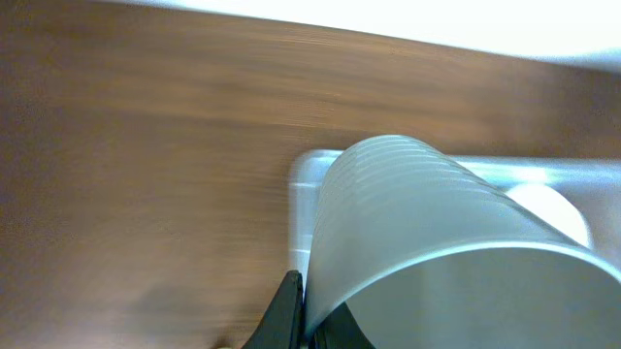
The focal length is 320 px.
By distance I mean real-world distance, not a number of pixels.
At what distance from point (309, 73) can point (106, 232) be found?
0.32 meters

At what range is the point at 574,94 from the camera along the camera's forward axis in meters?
0.49

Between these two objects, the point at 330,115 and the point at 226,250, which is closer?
the point at 226,250

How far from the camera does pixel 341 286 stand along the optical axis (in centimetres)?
7.1

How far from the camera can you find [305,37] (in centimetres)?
43.7

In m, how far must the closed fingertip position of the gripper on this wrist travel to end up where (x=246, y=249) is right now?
0.31

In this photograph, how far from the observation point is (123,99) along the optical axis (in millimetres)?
394

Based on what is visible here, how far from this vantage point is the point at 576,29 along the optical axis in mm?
429

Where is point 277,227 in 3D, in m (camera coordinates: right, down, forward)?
(-0.043, 0.066, 0.401)

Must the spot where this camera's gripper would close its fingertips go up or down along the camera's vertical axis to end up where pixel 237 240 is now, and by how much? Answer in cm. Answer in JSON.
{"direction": "down", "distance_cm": 4.8}

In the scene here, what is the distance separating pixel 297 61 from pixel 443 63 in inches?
8.57

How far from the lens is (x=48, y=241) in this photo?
14.22 inches

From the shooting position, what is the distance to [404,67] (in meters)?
0.45

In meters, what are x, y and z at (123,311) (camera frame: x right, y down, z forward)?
(-0.220, 0.160, 0.364)

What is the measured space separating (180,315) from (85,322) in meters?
0.10

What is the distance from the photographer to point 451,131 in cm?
45.2

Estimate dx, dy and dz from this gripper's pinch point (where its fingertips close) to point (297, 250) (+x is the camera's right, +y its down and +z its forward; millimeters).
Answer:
(-18, 62, 305)

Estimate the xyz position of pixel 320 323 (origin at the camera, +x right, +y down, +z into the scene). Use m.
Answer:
(0.002, 0.031, 0.066)

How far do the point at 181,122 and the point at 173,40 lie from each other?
0.368 ft

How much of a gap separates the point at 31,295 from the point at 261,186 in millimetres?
285

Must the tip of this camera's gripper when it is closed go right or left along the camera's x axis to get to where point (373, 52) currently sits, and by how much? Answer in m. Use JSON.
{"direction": "right", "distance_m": 0.088}

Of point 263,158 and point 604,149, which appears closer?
point 263,158

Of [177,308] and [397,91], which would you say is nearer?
[177,308]

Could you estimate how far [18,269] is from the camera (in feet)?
1.16

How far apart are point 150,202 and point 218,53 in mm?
210
